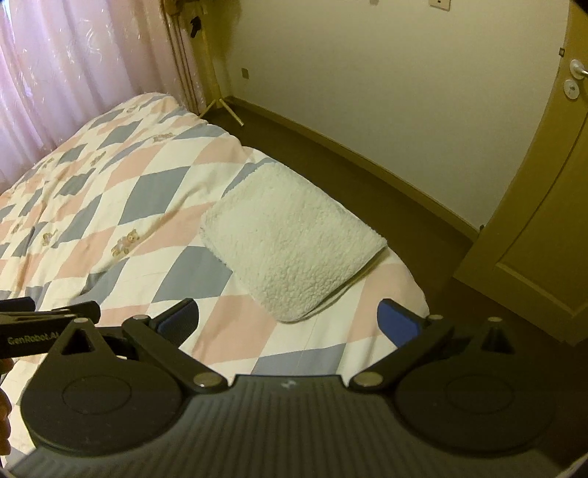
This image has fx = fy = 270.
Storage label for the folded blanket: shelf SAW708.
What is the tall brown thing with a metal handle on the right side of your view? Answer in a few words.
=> A door
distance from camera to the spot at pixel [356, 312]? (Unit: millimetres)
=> 426
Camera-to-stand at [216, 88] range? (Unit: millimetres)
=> 1926
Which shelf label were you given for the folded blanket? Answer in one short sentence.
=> The folded blanket goes on shelf SAW708.
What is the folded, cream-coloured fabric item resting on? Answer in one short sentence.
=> It is resting on the bed with the patterned cover.
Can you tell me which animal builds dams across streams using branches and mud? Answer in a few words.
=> The beaver
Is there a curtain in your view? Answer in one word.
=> Yes
